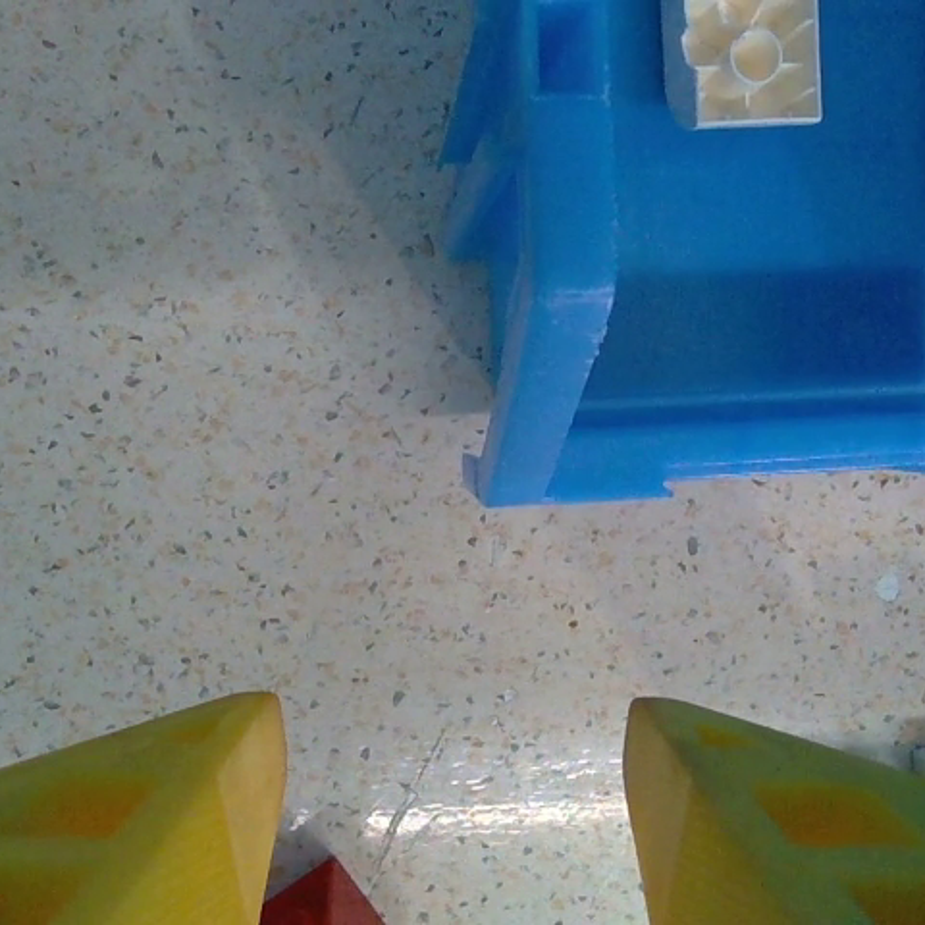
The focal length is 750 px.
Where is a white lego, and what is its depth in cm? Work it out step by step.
Location: (740, 56)
Edge pixels: (665, 65), (817, 60)
Span in pixels = sqrt((817 - 665)^2 + (65 - 60)^2) = 152 px
Actual span ≈ 3.6 cm
Distance = focal length * actual span / span in pixels = 750 * 3.6 / 152 = 17.8 cm
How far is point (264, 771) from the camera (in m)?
0.085
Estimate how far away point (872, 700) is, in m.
0.227
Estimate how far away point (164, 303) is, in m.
0.198
